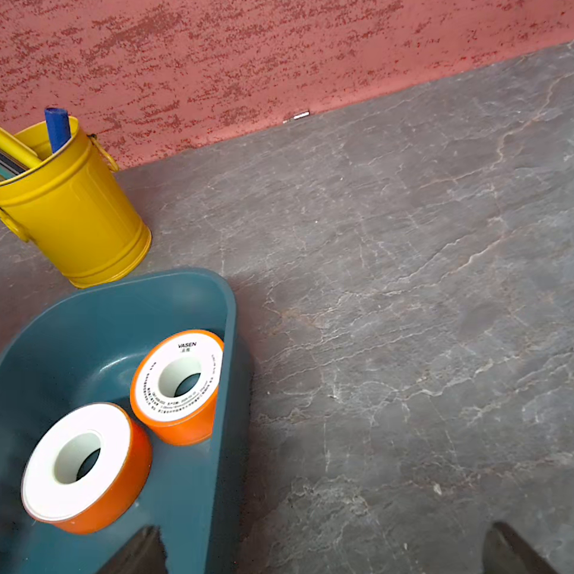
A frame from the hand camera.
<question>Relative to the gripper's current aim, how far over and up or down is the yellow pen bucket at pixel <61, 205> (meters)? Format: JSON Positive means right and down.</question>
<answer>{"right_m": -0.215, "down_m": -0.020}</answer>
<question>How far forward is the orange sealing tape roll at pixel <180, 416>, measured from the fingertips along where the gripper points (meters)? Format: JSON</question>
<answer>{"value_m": 0.135}</answer>
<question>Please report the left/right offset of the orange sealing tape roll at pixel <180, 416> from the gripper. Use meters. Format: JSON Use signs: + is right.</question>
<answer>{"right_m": -0.087}</answer>
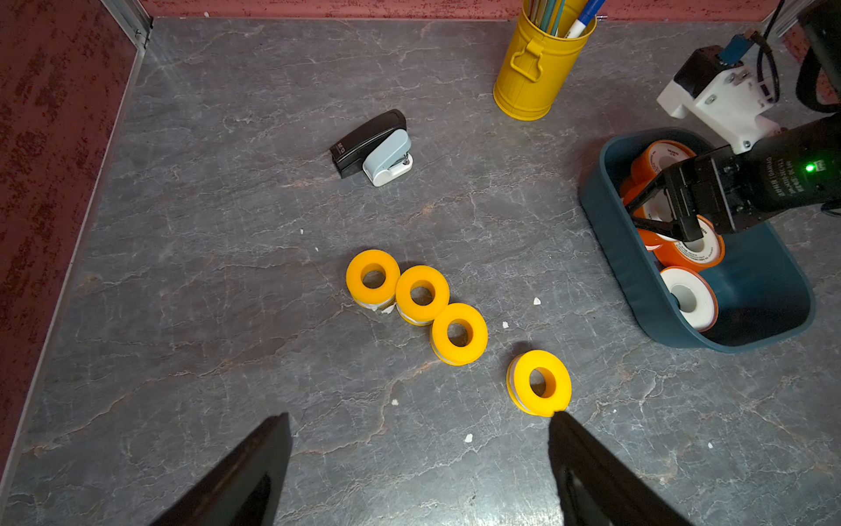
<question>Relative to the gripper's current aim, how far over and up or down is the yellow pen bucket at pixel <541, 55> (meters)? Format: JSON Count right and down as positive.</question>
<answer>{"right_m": 0.150, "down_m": -0.134}</answer>
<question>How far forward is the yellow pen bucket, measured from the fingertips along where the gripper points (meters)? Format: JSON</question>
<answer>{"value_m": 0.358}</answer>
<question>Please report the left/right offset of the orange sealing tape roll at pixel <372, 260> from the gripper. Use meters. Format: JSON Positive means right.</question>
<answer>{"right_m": -0.049}</answer>
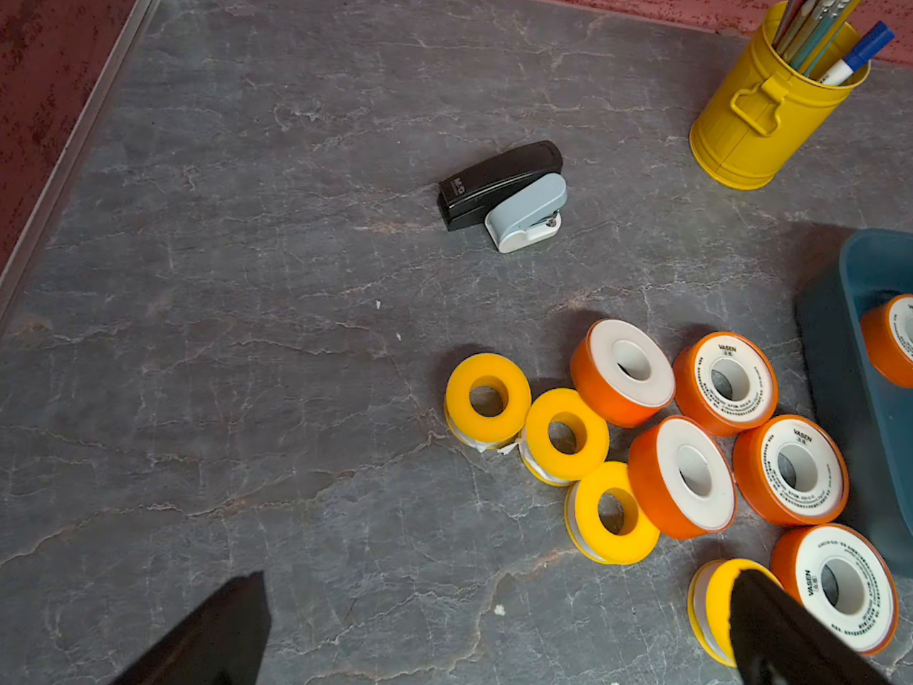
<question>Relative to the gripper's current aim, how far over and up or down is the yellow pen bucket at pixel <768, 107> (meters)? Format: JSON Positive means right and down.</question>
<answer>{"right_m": 0.223, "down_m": -0.060}</answer>
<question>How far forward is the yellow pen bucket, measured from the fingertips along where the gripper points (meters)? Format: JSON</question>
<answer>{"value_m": 0.361}</answer>
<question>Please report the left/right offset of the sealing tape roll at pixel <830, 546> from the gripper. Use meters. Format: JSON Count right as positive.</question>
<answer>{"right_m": 0.225}</answer>
